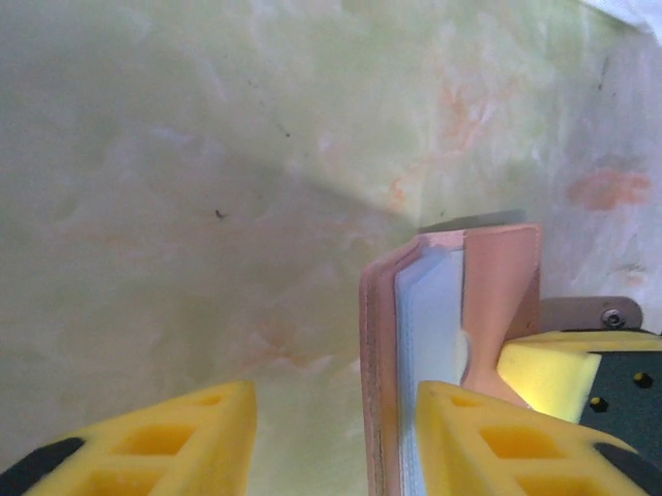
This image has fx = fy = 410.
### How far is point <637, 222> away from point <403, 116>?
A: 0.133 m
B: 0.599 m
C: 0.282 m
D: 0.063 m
C: 0.282 m

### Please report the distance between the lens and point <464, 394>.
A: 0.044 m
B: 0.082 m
B: 0.082 m

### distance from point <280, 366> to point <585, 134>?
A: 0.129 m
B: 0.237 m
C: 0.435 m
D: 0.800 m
B: 0.237 m

